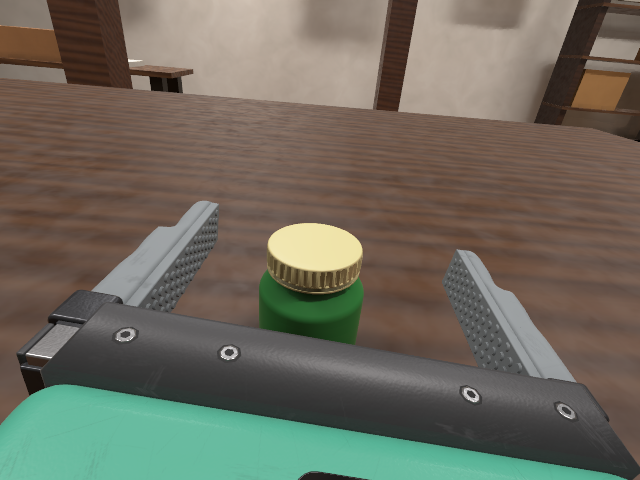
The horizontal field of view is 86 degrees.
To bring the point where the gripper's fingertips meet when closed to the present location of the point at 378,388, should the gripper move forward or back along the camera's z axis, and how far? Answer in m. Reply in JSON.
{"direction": "back", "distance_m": 0.096}

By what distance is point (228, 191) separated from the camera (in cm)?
49.8

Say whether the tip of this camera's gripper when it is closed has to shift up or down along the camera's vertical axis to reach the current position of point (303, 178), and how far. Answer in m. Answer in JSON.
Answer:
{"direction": "up", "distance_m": 0.104}

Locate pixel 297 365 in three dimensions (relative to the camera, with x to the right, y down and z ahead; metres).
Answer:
(-0.005, 0.025, 0.070)

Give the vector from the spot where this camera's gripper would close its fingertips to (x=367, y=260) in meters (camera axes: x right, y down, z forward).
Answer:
(0.043, 0.019, 0.199)

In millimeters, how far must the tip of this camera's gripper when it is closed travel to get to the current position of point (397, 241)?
255

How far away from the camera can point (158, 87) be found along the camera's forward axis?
2.849 metres

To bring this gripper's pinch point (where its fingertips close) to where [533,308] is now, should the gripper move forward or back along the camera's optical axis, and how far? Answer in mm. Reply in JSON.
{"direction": "forward", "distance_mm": 150}

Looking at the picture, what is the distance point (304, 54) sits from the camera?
15.332 ft

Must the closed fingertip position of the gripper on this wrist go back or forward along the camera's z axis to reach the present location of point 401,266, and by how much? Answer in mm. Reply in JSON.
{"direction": "forward", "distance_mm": 194}

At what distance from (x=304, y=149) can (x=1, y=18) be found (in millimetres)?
6141

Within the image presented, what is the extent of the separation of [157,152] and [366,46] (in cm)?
476.4

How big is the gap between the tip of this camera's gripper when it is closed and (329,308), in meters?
0.045

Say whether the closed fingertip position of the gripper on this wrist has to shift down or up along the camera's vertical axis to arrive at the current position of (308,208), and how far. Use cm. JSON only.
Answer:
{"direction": "up", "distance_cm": 4.5}

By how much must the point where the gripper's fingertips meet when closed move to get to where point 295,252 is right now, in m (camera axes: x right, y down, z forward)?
(-0.021, 0.005, 0.029)

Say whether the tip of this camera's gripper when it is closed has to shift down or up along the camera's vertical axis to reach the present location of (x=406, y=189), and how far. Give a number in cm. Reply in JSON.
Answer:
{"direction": "up", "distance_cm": 8.5}

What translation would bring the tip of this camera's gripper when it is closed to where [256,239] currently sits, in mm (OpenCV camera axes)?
(-78, -3, 219)

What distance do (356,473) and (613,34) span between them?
6543 millimetres

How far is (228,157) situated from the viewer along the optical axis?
2.102ft

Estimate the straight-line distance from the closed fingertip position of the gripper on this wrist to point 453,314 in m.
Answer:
0.182
